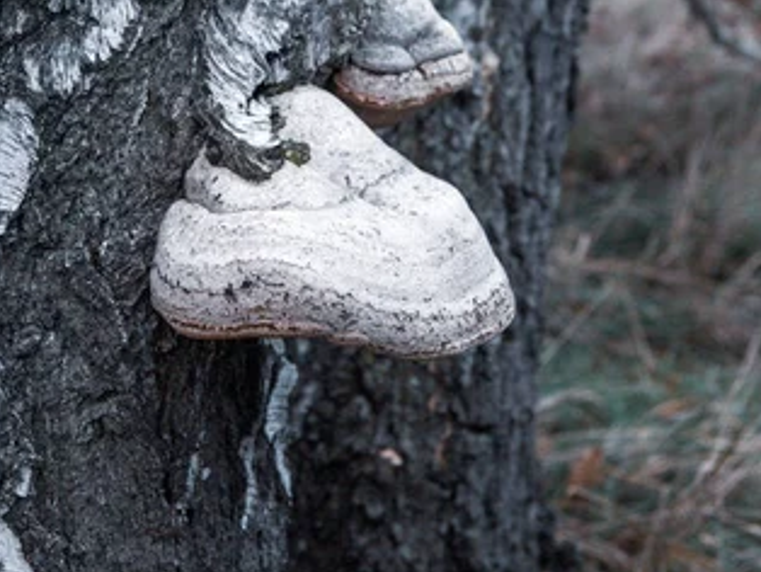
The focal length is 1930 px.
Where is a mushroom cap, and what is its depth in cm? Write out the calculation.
Location: (330, 248)
Endpoints: (161, 229), (500, 267)
Size in pixels = sqrt((500 - 161)^2 + (267 - 229)^2) = 341 px
Physical size: about 14.5 cm
Depth = focal length * physical size / size in pixels = 1930 * 14.5 / 341 = 82.1 cm
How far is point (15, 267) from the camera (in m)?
0.850
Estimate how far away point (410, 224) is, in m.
0.836
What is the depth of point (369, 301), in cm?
80.3
